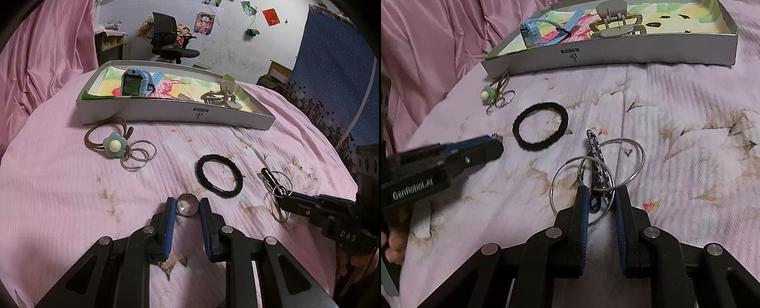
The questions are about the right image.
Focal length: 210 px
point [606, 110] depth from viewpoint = 164 millimetres.
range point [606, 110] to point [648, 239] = 115 millimetres.
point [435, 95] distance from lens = 456 millimetres.
